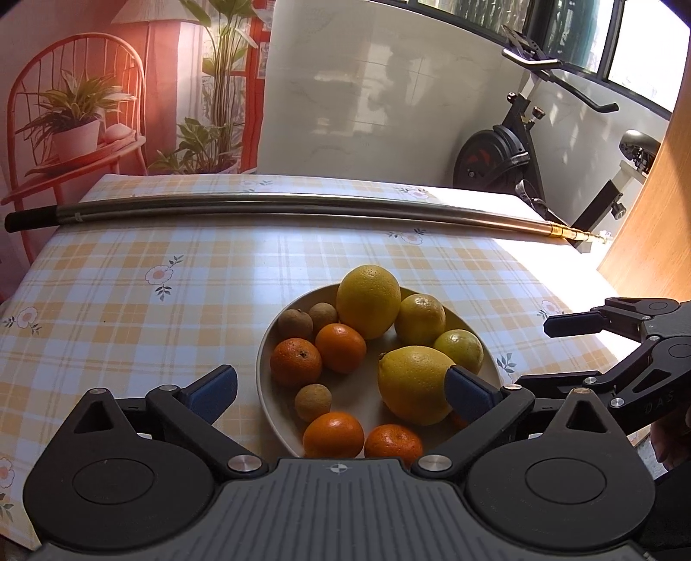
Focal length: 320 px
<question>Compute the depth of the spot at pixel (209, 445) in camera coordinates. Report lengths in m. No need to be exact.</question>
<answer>0.07 m</answer>
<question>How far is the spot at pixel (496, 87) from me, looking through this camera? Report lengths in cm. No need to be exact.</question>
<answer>127 cm</answer>
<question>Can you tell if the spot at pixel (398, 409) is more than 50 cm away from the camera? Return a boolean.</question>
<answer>False</answer>
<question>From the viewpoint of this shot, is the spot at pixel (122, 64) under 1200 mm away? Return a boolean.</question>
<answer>True</answer>
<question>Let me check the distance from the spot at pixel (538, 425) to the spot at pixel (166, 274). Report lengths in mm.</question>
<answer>333 mm</answer>
